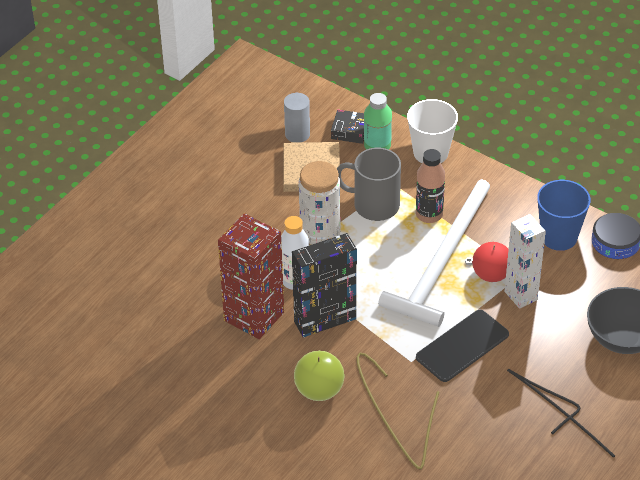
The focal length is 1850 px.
* **closest to lens, the spot at pixel (403, 11) or the bowl located at (616, 319):** The bowl located at (616, 319).
* **the spot at pixel (281, 299)-to-spot at pixel (635, 61) depth gap:** 5.8 ft.
* **camera depth of the box located at (348, 126):** 11.1 ft.
* **camera range to the jar located at (319, 201):** 10.3 ft.
